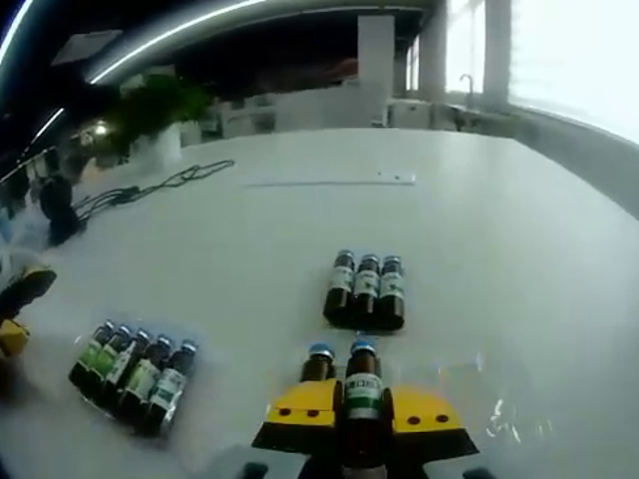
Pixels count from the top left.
Q1. Is the separation between the point at (x=562, y=134) and the camera under 0.6 metres? Yes or no?
A1. no

Q2. Depth estimate for the point at (x=597, y=313), please. Give it in m. Leave out the unit.
A2. 0.133

Q3. how far away is the point at (x=513, y=319) from the camera in this shot
Give it in m. Leave out the unit.
A3. 0.155

Q4. Give me the direct distance from the point at (x=513, y=319) to the point at (x=365, y=118). Give it in m. Leave out the unit.
A4. 1.586

